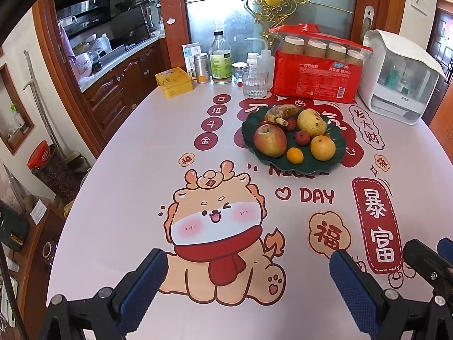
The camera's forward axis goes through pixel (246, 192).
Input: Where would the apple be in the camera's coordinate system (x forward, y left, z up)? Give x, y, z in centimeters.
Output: (36.3, -4.4, 10.4)
